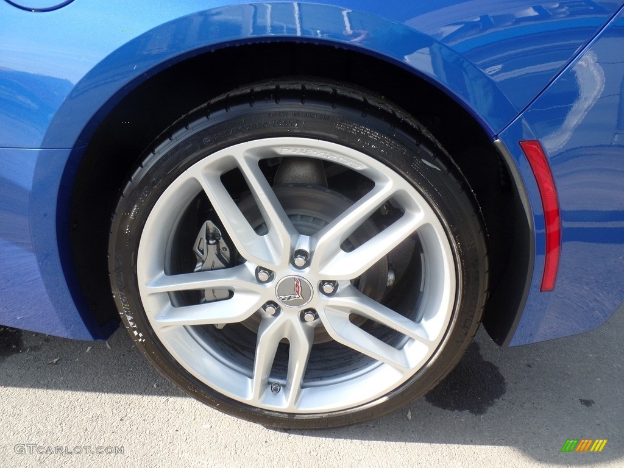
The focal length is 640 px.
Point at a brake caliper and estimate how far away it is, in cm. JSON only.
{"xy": [212, 256], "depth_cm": 119.8}
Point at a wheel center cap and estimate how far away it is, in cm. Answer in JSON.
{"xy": [294, 291], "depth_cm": 112.4}
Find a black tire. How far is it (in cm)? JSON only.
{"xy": [309, 216], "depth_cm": 121.4}
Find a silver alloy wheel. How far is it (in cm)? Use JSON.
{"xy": [286, 275], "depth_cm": 111.5}
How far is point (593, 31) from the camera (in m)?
0.930
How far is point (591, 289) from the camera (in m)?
1.084
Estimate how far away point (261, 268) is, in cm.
113.3
